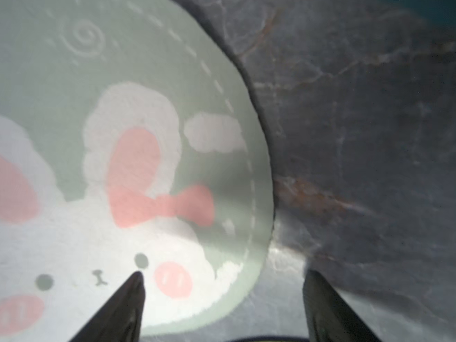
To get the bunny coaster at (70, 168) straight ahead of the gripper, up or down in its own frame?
Up.
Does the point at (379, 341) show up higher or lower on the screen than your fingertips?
Lower.
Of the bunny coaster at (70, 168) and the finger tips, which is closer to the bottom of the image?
The finger tips.
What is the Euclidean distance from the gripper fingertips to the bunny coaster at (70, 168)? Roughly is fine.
Approx. 8 cm.
